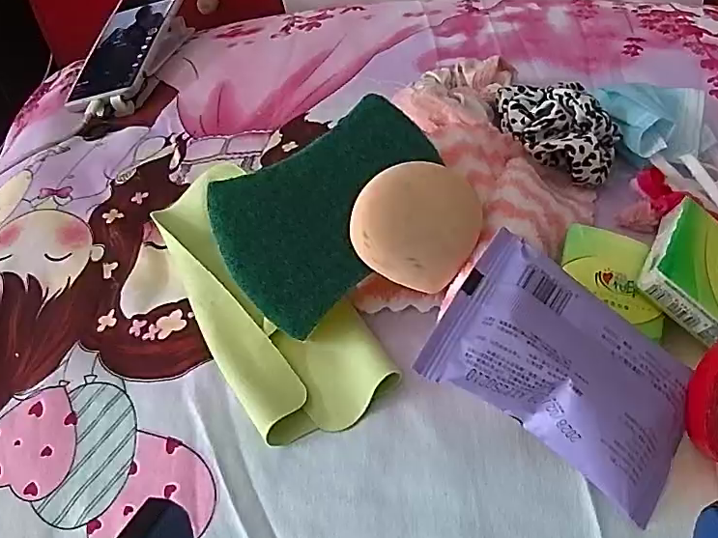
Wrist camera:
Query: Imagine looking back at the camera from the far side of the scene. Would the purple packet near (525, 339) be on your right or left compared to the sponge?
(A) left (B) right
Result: A
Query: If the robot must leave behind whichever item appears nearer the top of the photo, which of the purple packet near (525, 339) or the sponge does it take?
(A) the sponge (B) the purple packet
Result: B
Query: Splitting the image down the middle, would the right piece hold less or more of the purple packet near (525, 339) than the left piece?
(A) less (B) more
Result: B
